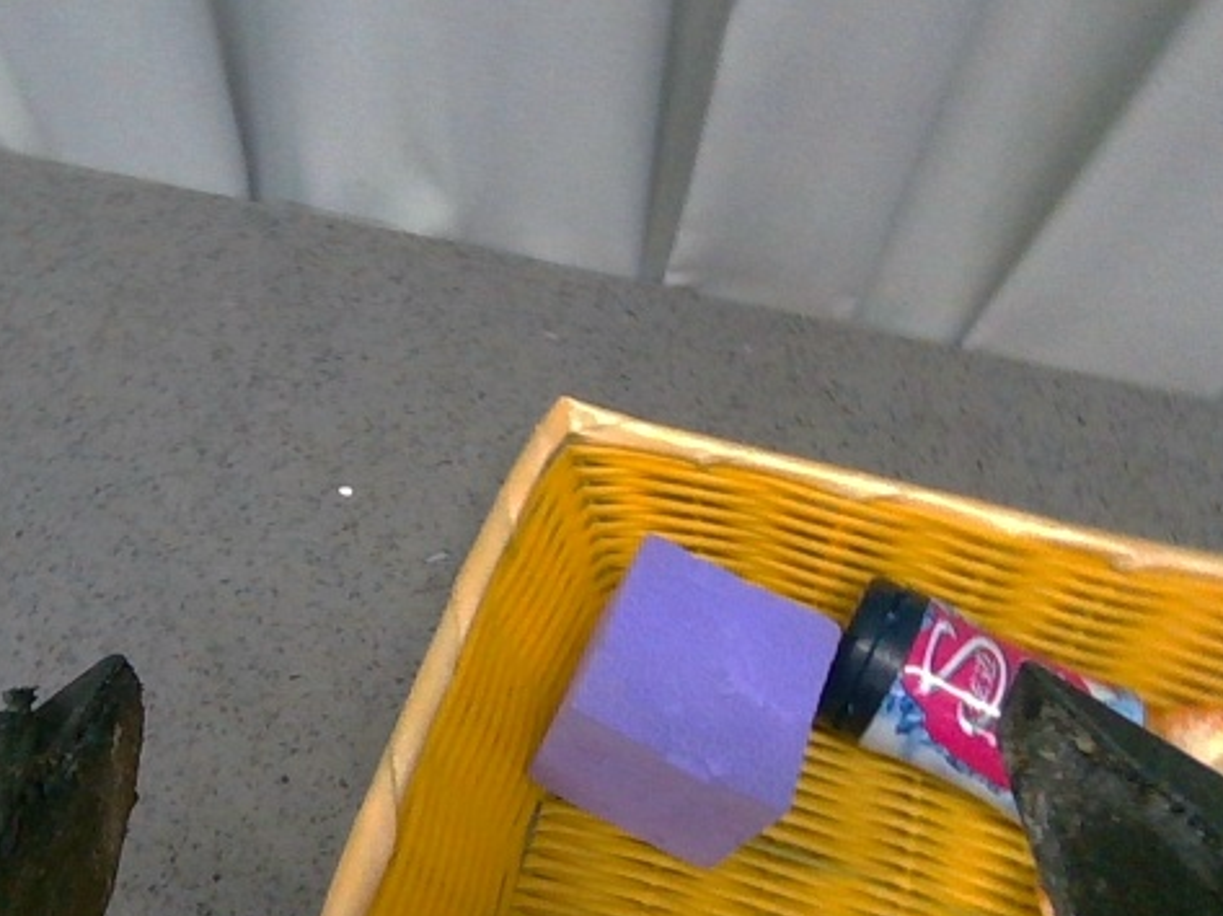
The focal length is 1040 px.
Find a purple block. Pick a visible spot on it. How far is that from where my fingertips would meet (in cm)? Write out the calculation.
Where the fingertips would meet: at (568, 697), depth ~ 10.2 cm
Purple block: at (681, 728), depth ~ 25.2 cm
Forward = object depth - fingertip depth = 25.2 - 10.2 = 15.0 cm
Right of the fingertips ~ 4.3 cm
Down from the fingertips ~ 3.5 cm
Straight-line distance = sqrt(forward**2 + right**2 + down**2) = sqrt(15.0**2 + 4.3**2 + 3.5**2) = 16.0 cm
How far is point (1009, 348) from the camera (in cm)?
42.4
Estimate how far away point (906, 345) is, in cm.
43.2
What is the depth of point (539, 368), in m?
0.422
